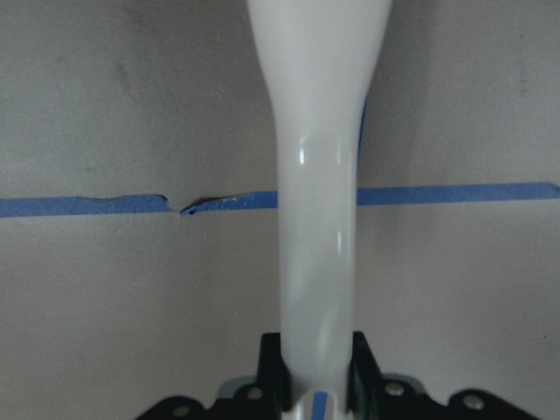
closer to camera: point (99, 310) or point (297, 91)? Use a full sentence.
Between point (297, 91) and point (99, 310), the nearer to the camera turns out to be point (297, 91).
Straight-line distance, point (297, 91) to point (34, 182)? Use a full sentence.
Measured in 3D, the distance from point (297, 91) to point (34, 182) is 136 mm.
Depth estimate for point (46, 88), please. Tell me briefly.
The camera depth at point (46, 88) is 157 mm.
